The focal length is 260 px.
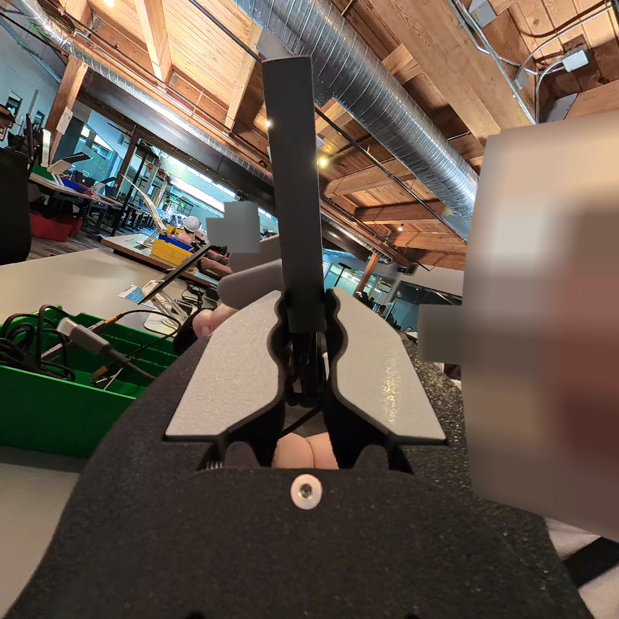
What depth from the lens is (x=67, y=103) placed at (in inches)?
174.59

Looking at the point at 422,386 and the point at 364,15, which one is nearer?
the point at 422,386

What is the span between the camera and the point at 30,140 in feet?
6.847

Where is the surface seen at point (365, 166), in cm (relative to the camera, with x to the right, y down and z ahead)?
(103.3, -263.4, 479.4)

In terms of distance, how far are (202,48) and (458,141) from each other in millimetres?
3903

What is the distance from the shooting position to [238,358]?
8.4cm

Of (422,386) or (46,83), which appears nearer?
(422,386)

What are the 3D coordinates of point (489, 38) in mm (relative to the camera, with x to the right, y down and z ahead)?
(1344, -2020, 1938)

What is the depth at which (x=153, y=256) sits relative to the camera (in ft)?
5.559

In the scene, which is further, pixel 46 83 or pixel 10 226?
pixel 46 83

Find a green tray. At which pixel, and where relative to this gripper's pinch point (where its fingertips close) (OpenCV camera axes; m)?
[43, 412], offset (-0.303, 0.126, 0.153)

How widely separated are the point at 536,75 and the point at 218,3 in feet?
11.273

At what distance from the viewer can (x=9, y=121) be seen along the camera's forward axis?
8.677 ft

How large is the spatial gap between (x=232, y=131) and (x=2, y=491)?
6058mm

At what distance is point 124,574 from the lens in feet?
0.130

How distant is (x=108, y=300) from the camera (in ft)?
2.930

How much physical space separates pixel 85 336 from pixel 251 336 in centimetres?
41.5

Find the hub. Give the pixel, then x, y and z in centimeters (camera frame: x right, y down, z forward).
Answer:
(291,187), at (-0.8, -5.4, 11.4)

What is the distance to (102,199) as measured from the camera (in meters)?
4.648
